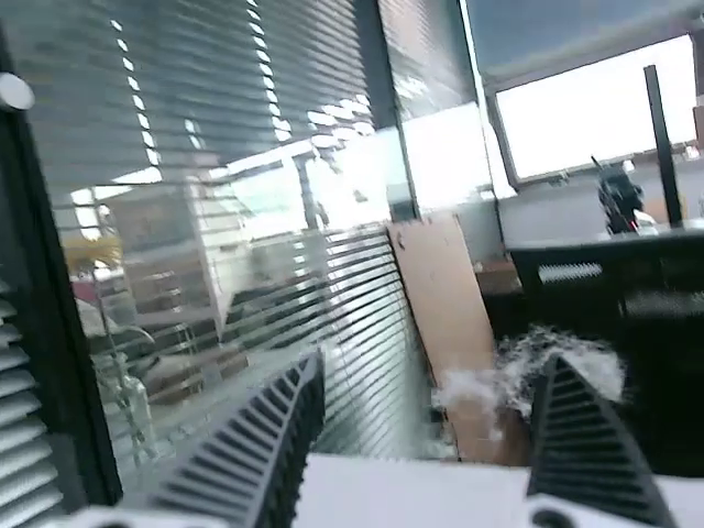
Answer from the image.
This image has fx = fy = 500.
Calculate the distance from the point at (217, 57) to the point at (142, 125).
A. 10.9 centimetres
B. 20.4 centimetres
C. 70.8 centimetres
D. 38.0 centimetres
B.
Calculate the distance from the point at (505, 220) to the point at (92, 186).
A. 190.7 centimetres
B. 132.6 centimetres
A.
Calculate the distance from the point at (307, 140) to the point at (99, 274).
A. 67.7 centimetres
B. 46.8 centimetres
B.
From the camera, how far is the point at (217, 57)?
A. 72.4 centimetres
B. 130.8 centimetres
A.
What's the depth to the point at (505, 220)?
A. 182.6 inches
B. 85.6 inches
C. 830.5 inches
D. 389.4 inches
B.
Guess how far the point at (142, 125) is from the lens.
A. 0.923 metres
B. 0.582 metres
B.
